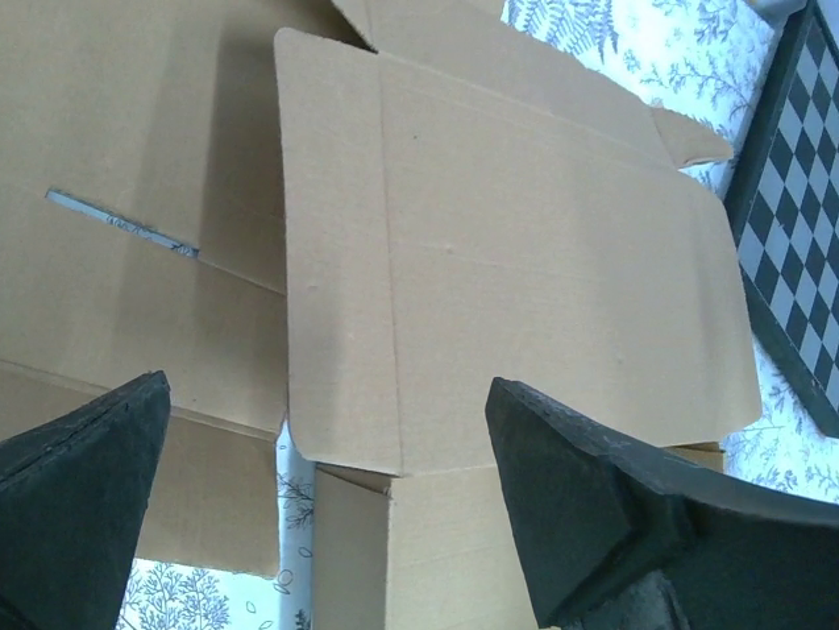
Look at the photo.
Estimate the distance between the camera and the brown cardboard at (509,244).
269 millimeters.
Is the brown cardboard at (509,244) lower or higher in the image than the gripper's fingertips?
Higher.
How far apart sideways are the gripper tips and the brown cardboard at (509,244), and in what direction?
84 millimeters right.
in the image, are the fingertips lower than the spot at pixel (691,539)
No.
